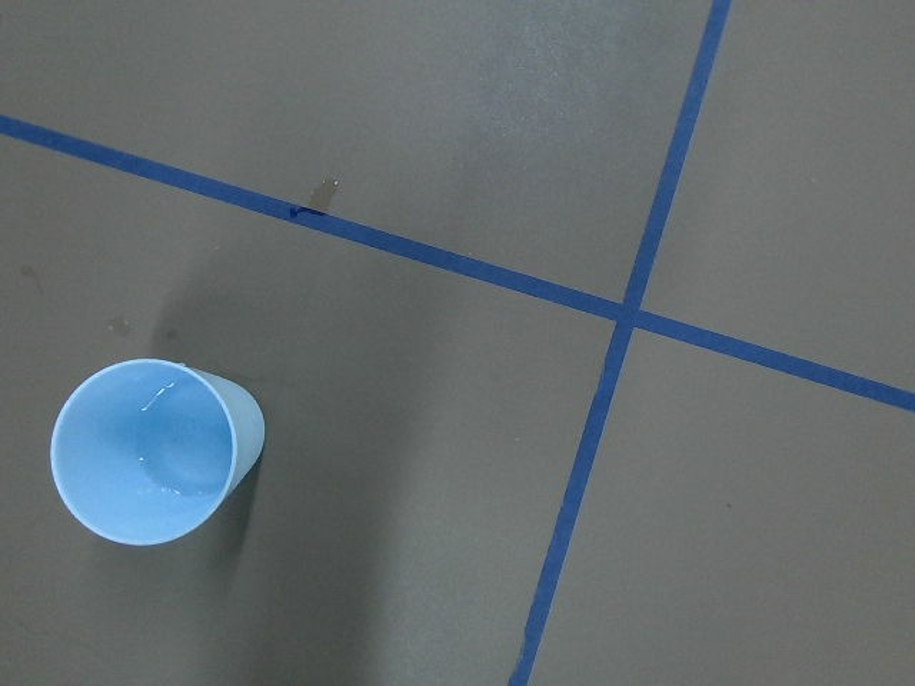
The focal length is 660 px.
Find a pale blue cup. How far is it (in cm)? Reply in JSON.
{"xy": [157, 436], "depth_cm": 33.9}
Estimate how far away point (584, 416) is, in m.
0.357
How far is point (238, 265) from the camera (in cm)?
35.5
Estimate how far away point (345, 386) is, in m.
0.355
